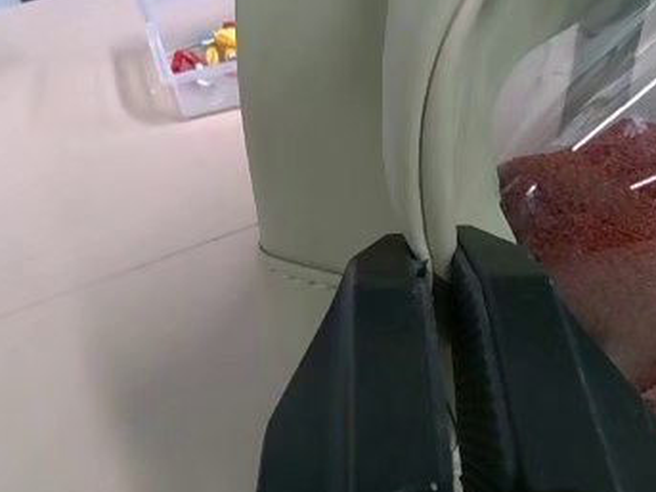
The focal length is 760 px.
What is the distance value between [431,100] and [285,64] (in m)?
0.048

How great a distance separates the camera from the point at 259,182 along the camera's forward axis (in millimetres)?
147

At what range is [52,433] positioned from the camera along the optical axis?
0.215m

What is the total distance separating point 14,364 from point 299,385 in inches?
7.70

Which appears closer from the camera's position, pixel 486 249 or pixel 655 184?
pixel 486 249

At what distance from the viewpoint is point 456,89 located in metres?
0.088

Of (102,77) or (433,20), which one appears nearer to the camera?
(433,20)

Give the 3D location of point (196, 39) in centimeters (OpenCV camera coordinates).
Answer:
(-8.0, -12.7, 45.8)

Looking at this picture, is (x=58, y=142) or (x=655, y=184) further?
(x=58, y=142)

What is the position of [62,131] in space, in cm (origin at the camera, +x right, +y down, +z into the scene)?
(-13.1, -5.7, 37.5)

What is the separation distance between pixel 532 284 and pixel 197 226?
0.227 metres

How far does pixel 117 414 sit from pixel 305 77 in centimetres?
13.2

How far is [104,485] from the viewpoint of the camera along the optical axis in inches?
7.79

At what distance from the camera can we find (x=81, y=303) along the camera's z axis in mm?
263

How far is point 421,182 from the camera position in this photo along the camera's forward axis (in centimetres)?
8.9

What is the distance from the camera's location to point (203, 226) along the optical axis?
29.2cm

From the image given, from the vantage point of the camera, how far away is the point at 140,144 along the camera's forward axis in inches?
13.94

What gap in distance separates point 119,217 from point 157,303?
0.062 meters

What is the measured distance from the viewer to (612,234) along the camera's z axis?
153 millimetres

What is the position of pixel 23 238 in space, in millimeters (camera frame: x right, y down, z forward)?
(-119, -3, 300)

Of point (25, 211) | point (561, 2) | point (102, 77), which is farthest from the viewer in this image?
point (102, 77)

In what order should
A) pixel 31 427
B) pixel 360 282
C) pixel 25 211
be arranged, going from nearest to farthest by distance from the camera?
pixel 360 282
pixel 31 427
pixel 25 211

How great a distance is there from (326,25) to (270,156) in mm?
30
